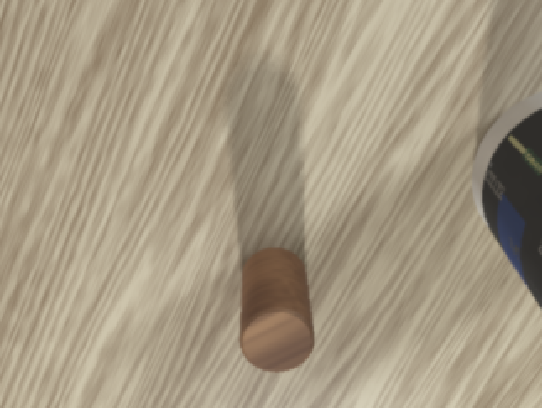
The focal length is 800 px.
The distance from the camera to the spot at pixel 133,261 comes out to 307 mm.
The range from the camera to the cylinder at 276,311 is 261 mm.
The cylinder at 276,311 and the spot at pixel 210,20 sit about 101 mm from each other.
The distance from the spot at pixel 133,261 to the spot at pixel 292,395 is 89 mm.
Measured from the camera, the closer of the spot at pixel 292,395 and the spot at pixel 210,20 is the spot at pixel 210,20.
